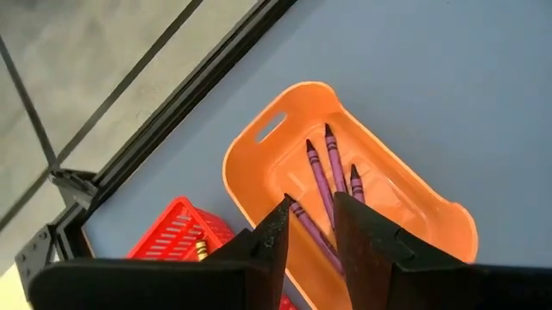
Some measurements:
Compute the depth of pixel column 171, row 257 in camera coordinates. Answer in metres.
About 0.260 m.

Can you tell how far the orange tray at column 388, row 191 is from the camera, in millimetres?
About 218 mm.

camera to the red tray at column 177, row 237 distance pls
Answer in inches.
About 9.7 in.

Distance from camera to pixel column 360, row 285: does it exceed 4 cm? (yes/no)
Yes.

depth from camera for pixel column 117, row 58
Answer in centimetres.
About 166.0 cm.

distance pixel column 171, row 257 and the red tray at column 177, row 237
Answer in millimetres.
About 29 mm.

